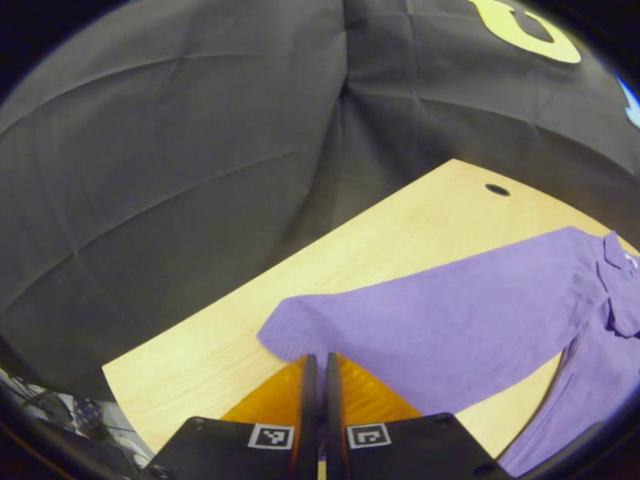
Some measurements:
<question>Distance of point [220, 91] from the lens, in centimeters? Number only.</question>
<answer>46.4</answer>
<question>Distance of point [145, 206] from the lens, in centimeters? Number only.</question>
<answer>45.5</answer>
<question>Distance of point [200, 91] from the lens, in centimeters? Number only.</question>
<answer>42.9</answer>
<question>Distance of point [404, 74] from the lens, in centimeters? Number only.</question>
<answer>57.7</answer>
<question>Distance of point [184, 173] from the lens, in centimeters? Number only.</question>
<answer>50.2</answer>
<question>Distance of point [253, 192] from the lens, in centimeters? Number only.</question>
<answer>68.3</answer>
